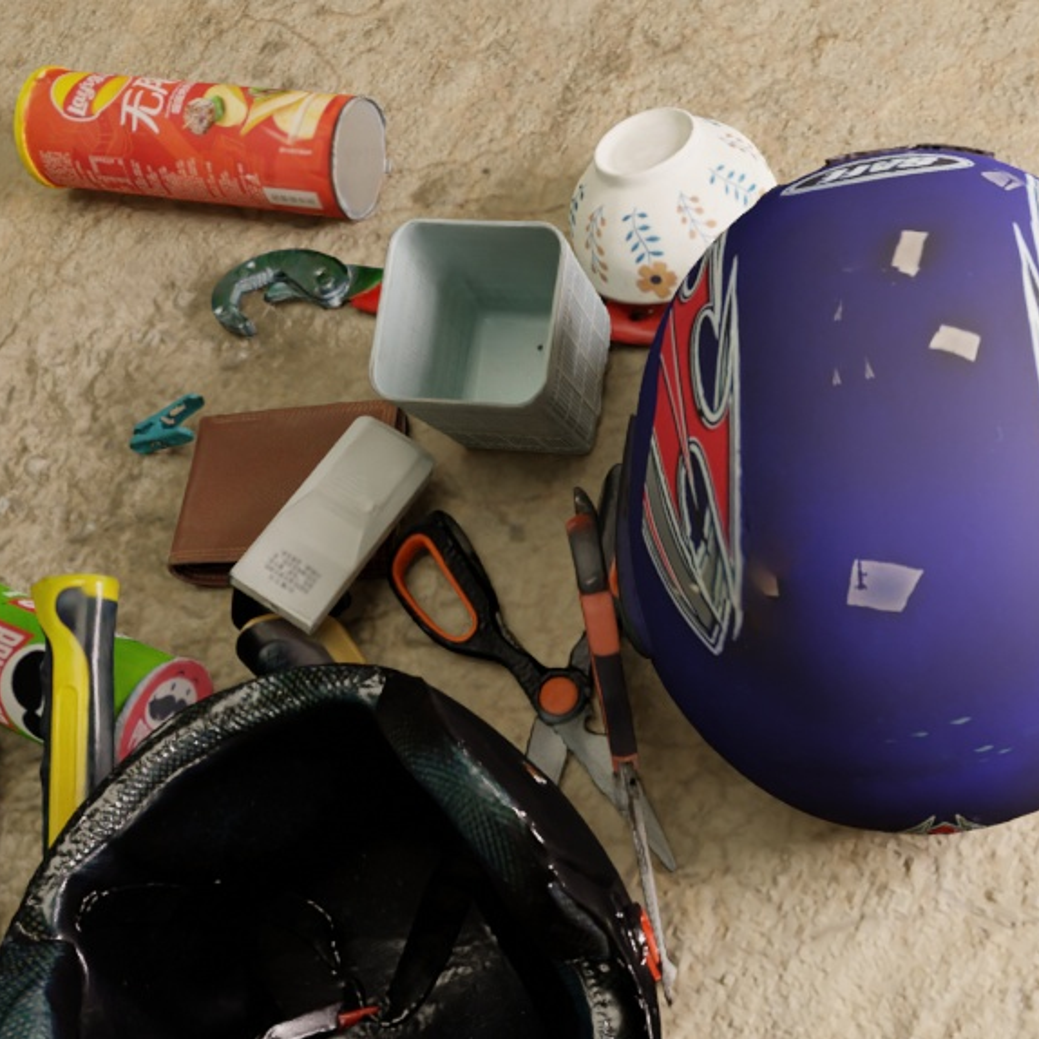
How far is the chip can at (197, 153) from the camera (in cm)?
96.7
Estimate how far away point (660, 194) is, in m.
0.832
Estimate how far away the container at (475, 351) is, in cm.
82.6
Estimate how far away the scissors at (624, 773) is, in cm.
72.1
